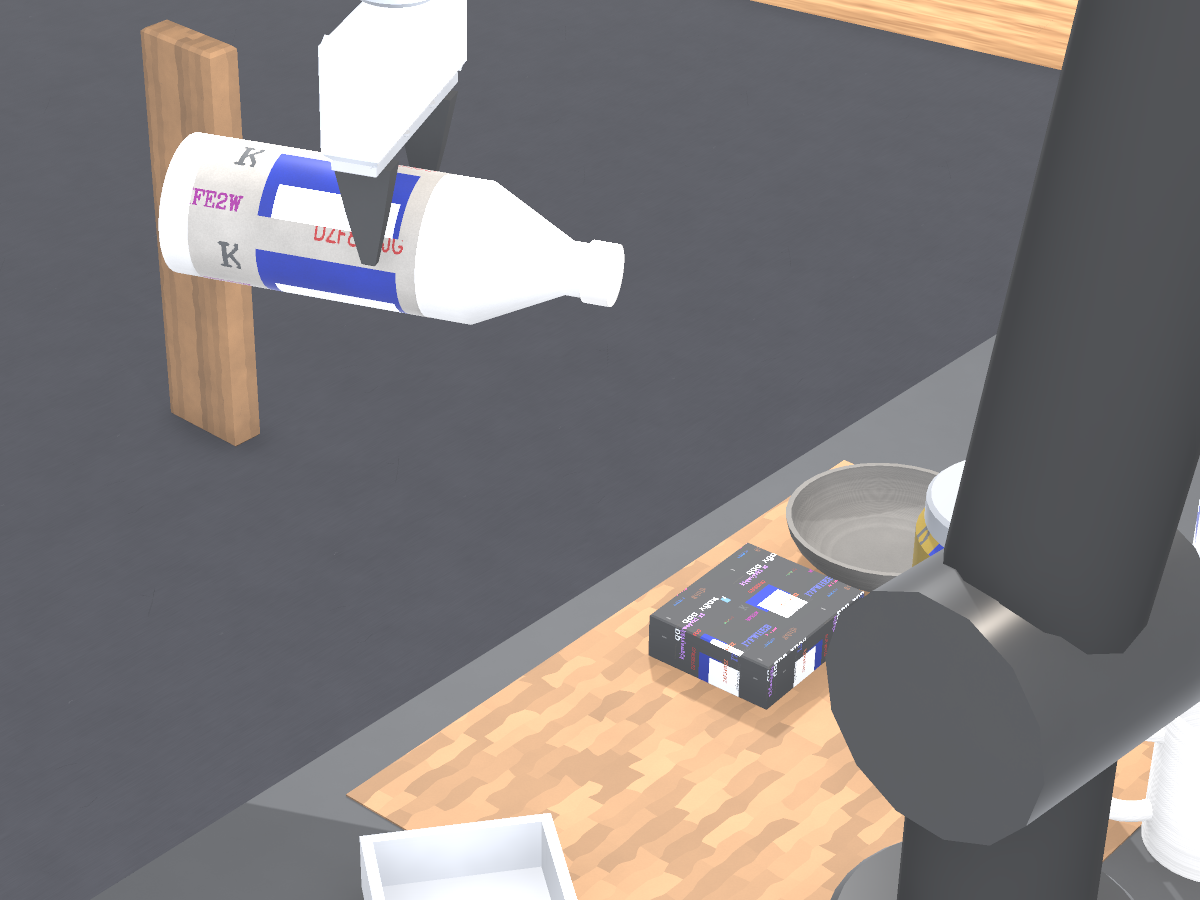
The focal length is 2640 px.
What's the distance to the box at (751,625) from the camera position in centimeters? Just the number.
134
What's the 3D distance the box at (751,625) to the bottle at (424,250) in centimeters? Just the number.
27
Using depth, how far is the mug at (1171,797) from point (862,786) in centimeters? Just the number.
15
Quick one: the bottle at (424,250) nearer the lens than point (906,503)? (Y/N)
Y
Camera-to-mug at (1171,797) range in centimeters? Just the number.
121
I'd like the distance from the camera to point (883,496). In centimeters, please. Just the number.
147
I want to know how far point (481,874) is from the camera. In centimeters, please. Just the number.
121
